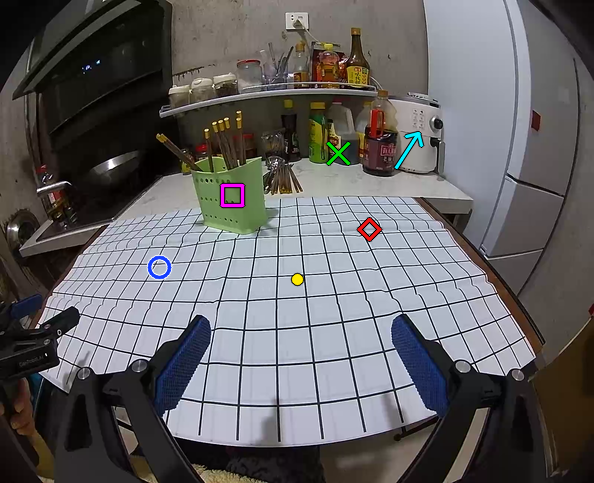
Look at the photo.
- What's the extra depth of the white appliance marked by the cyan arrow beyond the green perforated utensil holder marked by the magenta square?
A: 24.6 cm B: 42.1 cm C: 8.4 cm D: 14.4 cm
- A: 24.6 cm
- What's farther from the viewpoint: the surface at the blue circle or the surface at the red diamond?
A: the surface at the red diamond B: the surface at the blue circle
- A: the surface at the red diamond
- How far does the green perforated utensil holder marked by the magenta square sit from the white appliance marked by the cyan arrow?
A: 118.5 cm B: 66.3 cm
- B: 66.3 cm
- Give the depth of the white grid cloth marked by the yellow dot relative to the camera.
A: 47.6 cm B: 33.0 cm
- B: 33.0 cm
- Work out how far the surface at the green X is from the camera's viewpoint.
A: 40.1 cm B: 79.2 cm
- B: 79.2 cm
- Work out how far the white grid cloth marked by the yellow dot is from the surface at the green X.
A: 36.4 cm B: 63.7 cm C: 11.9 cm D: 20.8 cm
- B: 63.7 cm
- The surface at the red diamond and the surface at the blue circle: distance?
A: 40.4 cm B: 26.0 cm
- A: 40.4 cm
